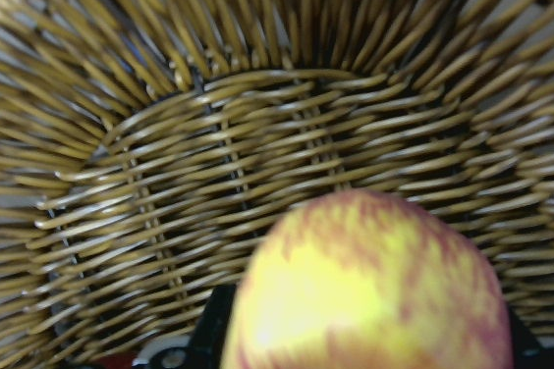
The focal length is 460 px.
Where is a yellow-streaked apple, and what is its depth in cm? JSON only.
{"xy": [364, 294], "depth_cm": 10.0}
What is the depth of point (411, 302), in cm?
10.0
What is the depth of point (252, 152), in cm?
17.9
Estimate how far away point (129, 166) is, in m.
0.180
